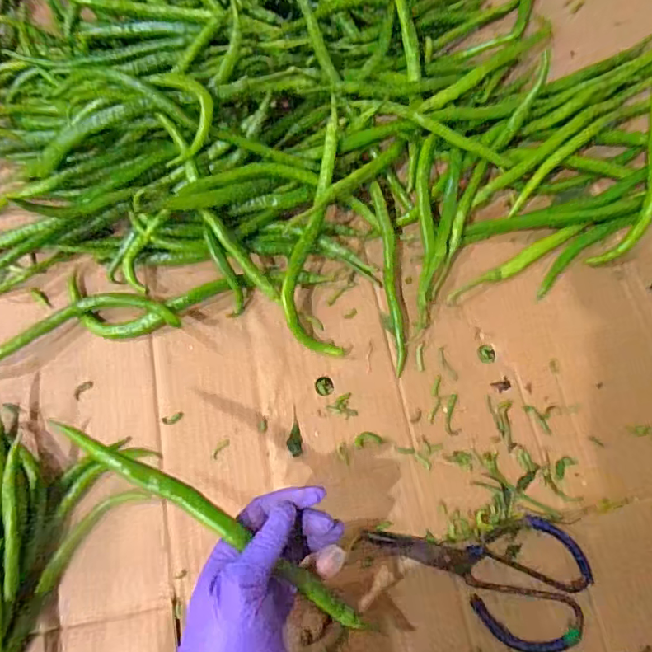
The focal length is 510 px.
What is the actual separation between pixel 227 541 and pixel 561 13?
0.71 metres

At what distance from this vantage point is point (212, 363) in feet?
1.66

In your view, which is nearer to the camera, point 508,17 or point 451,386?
point 451,386

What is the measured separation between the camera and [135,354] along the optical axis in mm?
505

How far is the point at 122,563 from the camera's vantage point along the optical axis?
17.56 inches

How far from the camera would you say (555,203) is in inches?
21.90

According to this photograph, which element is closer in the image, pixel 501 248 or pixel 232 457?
pixel 232 457

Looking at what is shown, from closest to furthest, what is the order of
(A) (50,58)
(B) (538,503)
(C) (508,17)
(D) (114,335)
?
(B) (538,503), (D) (114,335), (A) (50,58), (C) (508,17)

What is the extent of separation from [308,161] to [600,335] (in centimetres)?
34.2

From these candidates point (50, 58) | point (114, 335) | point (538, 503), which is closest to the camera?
point (538, 503)

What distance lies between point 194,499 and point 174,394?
0.555ft

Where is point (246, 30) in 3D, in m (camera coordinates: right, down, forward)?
(-0.083, -0.311, 0.536)

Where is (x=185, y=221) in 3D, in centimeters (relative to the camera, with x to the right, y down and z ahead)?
(-14.0, -10.5, 51.2)

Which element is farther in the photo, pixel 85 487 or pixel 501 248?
pixel 501 248

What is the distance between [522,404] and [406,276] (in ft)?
0.55

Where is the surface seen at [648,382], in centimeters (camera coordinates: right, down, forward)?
(31.1, 5.5, 49.1)

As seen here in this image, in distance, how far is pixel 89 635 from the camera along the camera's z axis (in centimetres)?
43.2

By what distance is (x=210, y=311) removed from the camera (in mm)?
521

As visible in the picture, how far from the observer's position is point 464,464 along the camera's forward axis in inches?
18.35

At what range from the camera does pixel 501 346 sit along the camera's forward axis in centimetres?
50.8

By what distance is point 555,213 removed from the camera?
1.782 feet

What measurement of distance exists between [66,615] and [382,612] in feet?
0.87

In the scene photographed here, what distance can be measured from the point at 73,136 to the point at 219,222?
6.72 inches
